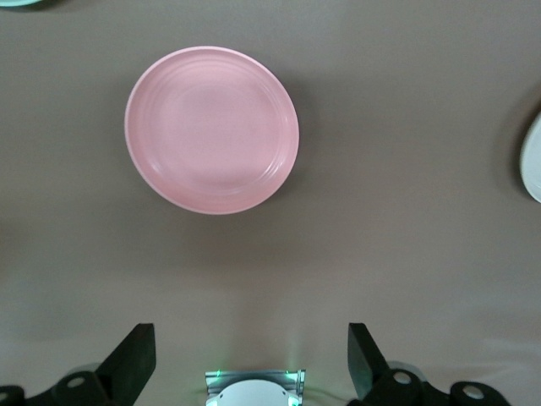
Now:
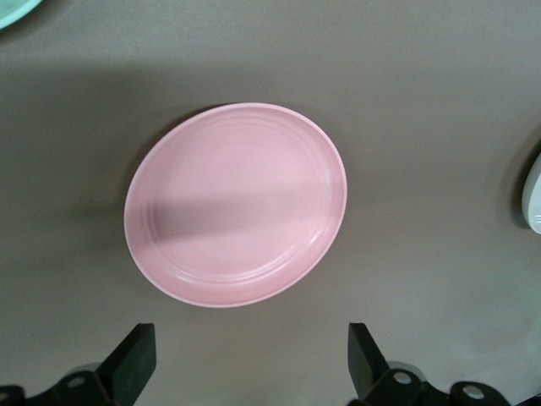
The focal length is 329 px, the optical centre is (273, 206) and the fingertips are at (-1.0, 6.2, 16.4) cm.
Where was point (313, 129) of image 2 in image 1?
[260, 68]
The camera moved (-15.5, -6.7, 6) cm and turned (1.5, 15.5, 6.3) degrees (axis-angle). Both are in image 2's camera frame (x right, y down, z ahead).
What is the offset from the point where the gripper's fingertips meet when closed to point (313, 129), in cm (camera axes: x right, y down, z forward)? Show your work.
Same point in image 1: (260, 68)
Lens distortion: small
Without the rotation = (260, 68) rotated by (-1.5, -15.5, -6.3) degrees = (153, 78)
Parallax in x = 153 − 313 = -160 px
Pixels from centre = 153 − 273 = -120 px
Depth = (focal length × move right − pixels from centre × move ahead) ÷ parallax = (329 × (-15.5) − (-120) × 6) ÷ (-160) = (-5099.5 − (-720)) ÷ (-160) = -4379.5 ÷ (-160) = 27.4 cm
Right of the camera = (x − centre x) × depth ÷ focal length = (313 − 273) × 27.4 ÷ 329 = 3.3 cm
Down from the camera = (y − centre y) × depth ÷ focal length = (129 − 206) × 27.4 ÷ 329 = -6.4 cm
Offset = (right, down, depth) − fingertips = (3.3, -6.4, 27.4) − (-1.0, 6.2, 16.4) = (4.3, -12.6, 11.0) cm
Between the fingers? no
